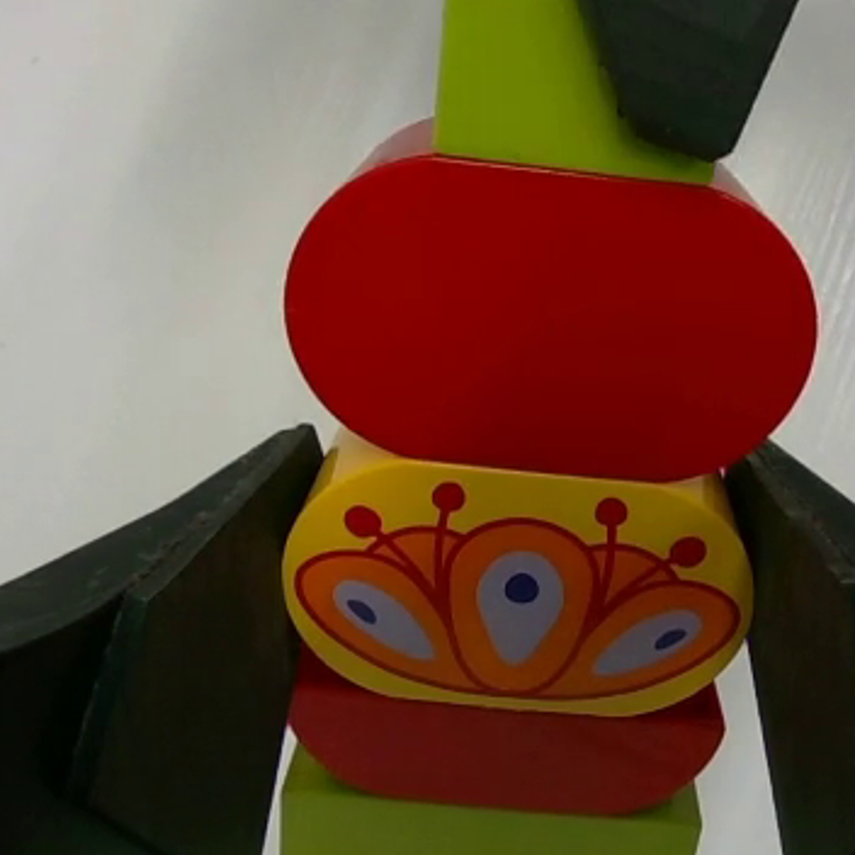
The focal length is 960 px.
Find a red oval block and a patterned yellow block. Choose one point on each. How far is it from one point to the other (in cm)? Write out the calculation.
Red oval block: at (496, 314), depth ≈ 11.0 cm
Patterned yellow block: at (443, 581), depth ≈ 12.2 cm
Offset in the image plane ≈ 3.5 cm
Depth offset = 12.2 - 11.0 = 1.2 cm
Distance = √(offset in the image plane² + depth offset²) = √(3.5² + 1.2²) = 3.7 cm
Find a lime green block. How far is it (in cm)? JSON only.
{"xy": [341, 834], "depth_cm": 13.9}
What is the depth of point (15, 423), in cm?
30.9
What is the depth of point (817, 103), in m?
0.300
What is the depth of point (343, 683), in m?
0.131
